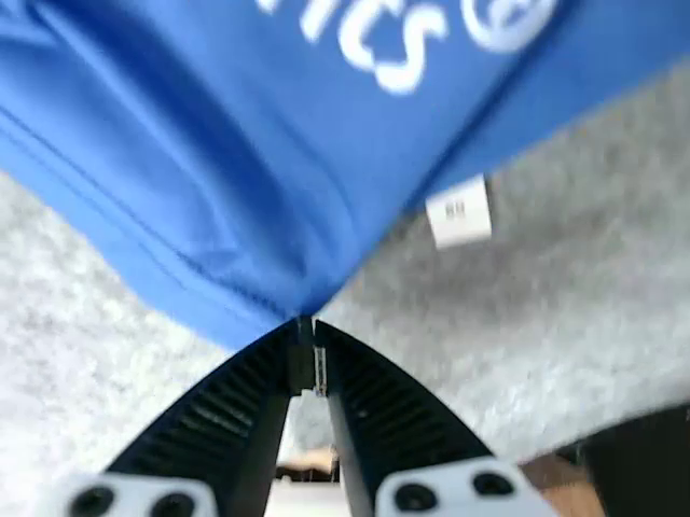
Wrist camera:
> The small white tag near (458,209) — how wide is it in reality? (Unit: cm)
Looks like 1.7 cm.
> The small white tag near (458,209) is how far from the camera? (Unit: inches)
I'd estimate 5.4 in.
